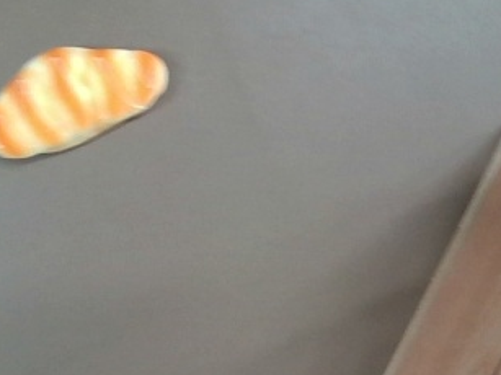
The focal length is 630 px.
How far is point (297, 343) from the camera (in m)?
0.50
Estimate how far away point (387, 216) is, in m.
0.49
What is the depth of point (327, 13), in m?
0.46
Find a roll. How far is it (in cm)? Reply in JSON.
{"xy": [70, 101], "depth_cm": 42.4}
